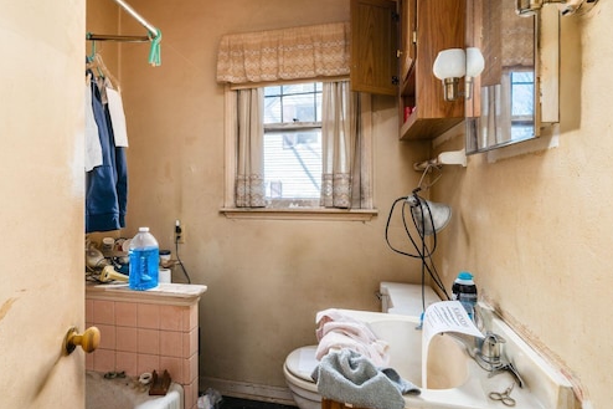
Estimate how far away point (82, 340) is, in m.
0.700
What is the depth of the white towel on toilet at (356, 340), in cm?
112.1
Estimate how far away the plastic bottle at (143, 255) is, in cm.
175.9
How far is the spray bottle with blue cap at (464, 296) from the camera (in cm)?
116.8
